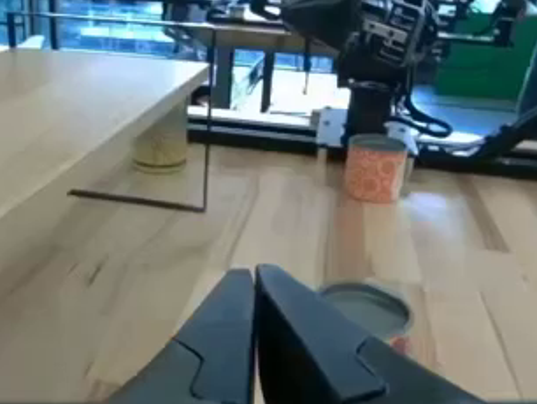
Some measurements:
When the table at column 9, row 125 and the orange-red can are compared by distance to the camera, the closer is the table.
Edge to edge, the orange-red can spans 0.061 m.
